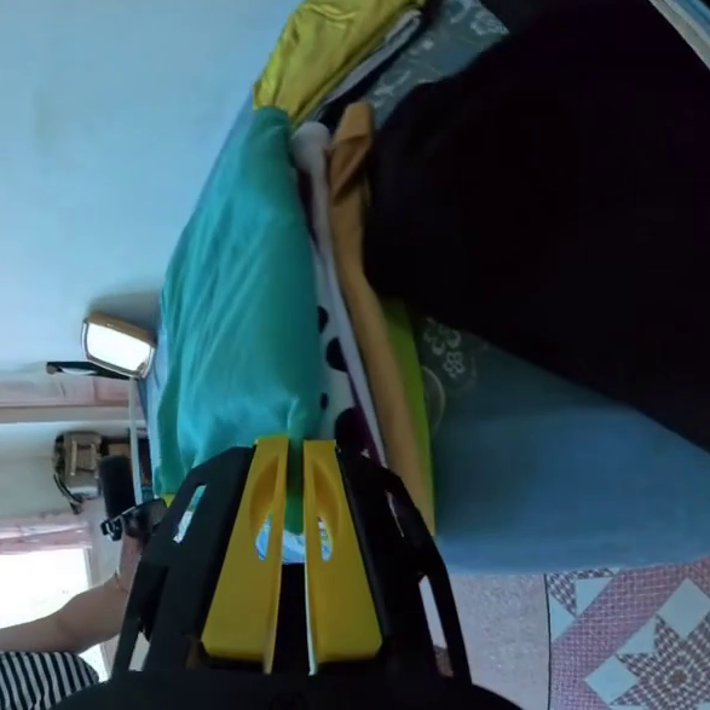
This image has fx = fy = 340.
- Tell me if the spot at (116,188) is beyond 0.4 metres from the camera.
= yes
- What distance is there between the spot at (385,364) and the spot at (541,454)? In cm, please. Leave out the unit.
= 10.3
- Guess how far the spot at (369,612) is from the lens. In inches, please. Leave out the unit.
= 2.2
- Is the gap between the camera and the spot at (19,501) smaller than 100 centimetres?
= no
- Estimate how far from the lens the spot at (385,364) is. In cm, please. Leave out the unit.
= 20.6
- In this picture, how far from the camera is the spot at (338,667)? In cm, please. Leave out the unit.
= 4.5
